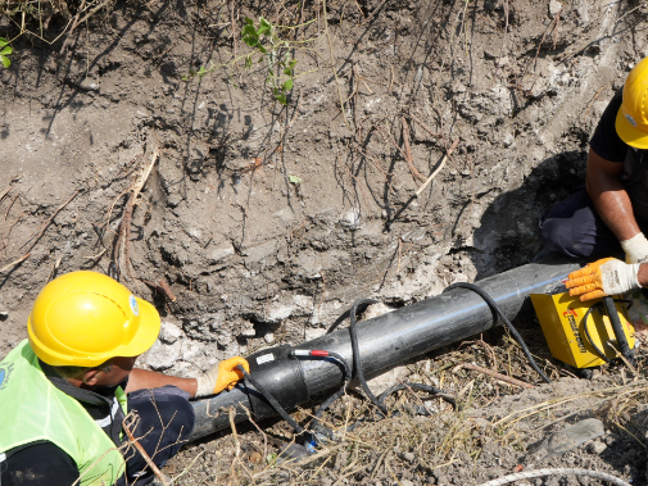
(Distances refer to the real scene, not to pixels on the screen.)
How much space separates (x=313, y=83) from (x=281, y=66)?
0.65ft

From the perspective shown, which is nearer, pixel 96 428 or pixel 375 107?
pixel 96 428

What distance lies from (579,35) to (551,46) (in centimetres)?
20

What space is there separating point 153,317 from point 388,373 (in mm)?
1531

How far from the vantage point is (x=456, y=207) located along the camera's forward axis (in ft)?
11.2

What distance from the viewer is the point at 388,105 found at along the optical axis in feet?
10.4

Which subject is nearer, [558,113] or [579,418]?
[579,418]

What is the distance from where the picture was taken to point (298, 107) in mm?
3093

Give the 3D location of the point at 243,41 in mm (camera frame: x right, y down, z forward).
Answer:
(-406, -1015, 2890)

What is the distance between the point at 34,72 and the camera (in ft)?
9.16

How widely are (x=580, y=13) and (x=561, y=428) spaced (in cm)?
239

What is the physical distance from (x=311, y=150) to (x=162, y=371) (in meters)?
1.48

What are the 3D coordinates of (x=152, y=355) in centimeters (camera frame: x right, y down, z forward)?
(-94, 62, 314)

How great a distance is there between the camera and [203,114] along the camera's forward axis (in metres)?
3.00

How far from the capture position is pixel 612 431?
2266 mm

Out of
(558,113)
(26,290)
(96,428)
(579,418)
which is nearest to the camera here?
(96,428)

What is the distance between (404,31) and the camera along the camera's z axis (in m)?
3.17

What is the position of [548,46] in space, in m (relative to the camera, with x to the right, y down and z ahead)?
(1.32, -1.16, 3.35)

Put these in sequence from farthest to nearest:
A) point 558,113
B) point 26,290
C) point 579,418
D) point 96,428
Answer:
1. point 558,113
2. point 26,290
3. point 579,418
4. point 96,428

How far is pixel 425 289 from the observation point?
137 inches

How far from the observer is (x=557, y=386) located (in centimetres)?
289

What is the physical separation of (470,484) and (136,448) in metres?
1.31
